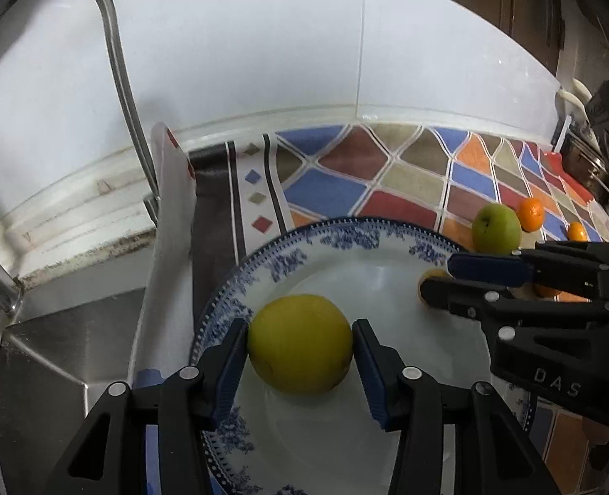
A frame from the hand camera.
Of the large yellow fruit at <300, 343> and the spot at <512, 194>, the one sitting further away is the spot at <512, 194>.
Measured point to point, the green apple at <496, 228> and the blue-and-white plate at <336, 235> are 13.2 centimeters apart.
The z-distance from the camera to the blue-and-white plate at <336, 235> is 18.5 centimeters.
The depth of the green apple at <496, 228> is 16.1 centimeters.
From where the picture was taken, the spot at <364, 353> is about 9.4 centimeters away.
